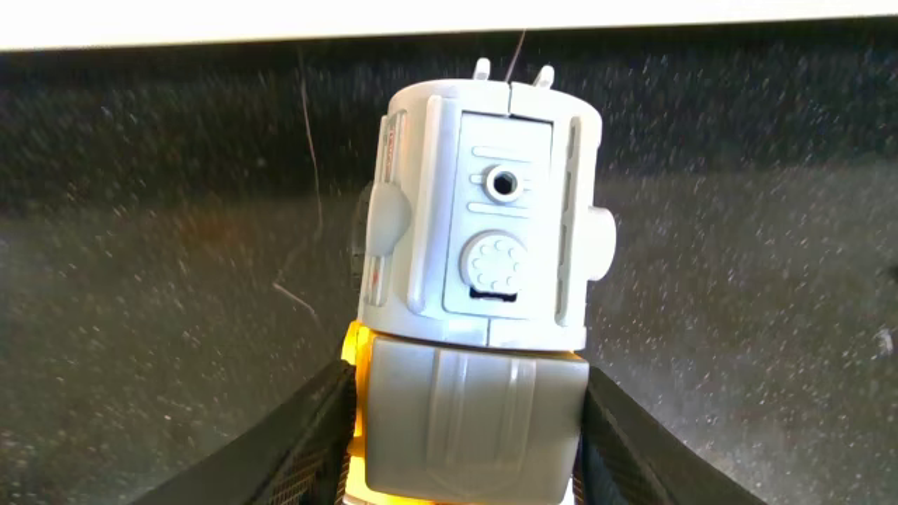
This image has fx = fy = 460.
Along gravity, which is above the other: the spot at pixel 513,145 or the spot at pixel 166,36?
The spot at pixel 513,145 is higher.
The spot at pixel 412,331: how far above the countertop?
Its height is 0.120 meters.
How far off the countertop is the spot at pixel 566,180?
It's 0.125 meters up.
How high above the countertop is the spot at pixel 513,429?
It's 0.118 meters up.
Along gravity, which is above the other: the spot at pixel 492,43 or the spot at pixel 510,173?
It's the spot at pixel 510,173.
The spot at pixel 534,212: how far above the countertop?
It's 0.125 meters up.
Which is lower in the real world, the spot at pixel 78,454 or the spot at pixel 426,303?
It's the spot at pixel 78,454.
